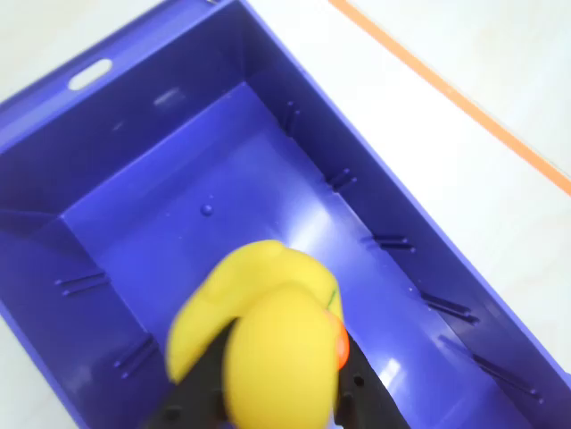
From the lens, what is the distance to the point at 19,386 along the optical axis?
0.472 feet

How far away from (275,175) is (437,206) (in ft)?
0.291

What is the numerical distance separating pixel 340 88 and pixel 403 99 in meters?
0.037

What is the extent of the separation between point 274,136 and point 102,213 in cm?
9.9

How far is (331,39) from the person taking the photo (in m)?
0.184

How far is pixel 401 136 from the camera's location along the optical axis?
17.4 centimetres

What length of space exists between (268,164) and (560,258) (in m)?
0.165

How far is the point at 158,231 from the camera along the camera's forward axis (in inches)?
6.31

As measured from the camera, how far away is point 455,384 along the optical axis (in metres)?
0.153

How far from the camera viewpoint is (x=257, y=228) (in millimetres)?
162

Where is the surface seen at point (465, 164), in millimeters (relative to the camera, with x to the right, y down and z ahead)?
(114, -39, 173)

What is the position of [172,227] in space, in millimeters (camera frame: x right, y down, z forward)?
(-46, -4, 161)

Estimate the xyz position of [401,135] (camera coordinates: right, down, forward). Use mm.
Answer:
(79, -56, 175)

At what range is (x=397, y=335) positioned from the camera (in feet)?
0.514

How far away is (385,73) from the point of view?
18.1 centimetres

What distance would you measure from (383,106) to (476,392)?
0.515 ft

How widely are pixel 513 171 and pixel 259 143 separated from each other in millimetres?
144

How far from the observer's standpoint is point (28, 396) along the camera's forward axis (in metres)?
0.143
